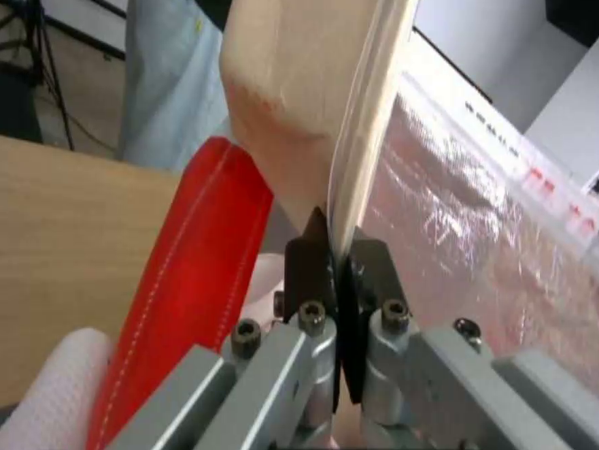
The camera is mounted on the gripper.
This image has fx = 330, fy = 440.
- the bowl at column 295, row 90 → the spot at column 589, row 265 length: 259 mm.
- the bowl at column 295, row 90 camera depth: 148 mm.
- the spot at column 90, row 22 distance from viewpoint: 2229 mm.
